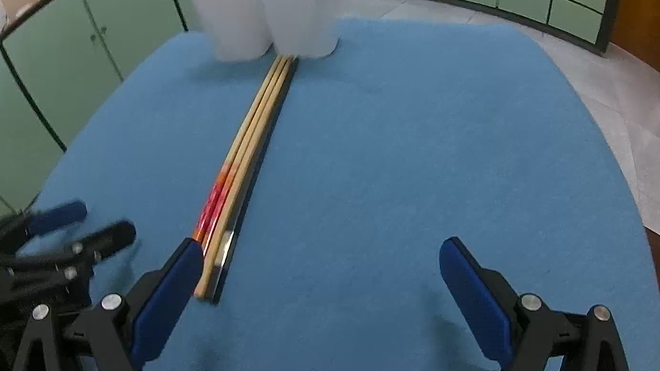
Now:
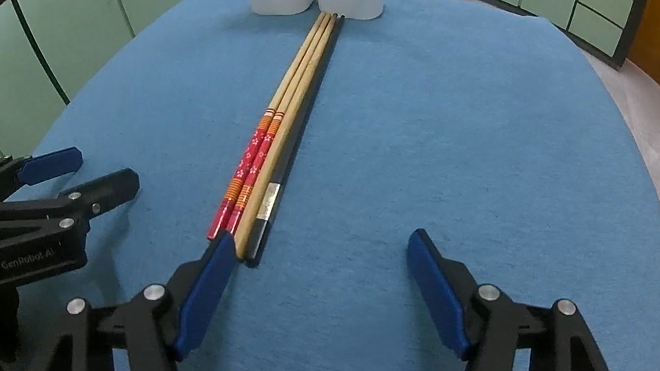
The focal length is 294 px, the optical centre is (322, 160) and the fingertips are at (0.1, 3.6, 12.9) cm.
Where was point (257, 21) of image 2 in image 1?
[221, 70]
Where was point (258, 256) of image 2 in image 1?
[217, 296]
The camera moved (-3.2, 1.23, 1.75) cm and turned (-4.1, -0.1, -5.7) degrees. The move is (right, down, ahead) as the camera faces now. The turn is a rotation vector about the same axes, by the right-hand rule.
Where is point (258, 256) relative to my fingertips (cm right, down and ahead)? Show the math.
Same point in image 1: (217, 296)
Lens distortion: too large to triangulate
Estimated depth ≈ 12.3 cm
Right of the camera ≈ -2.9 cm
Down from the camera ≈ 4.3 cm
From the fingertips = (right, down, depth) − fingertips = (-2.9, 4.3, 12.3) − (0.1, 3.6, 12.9) = (-3.0, 0.7, -0.6) cm
Between the fingers? maybe
